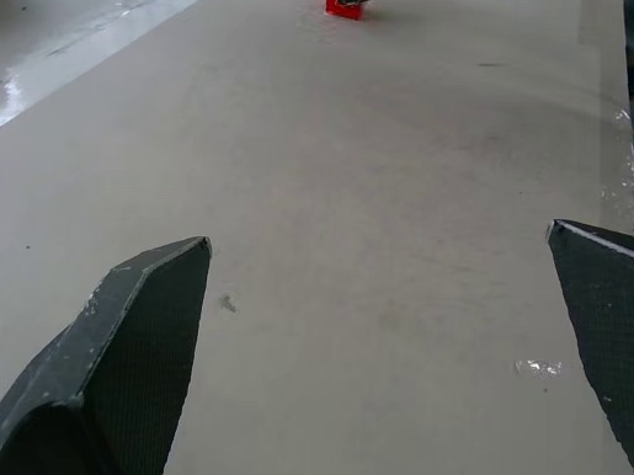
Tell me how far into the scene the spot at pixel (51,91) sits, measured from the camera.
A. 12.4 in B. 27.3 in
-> A.
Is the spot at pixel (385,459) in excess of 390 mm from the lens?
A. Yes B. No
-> B.
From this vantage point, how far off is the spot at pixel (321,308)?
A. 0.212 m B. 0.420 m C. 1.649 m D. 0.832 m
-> A.
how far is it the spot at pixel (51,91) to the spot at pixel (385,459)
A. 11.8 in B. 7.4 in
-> A.
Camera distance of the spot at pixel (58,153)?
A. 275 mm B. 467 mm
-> A.
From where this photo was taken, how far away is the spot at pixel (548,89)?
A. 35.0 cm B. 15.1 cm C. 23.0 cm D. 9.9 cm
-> A.
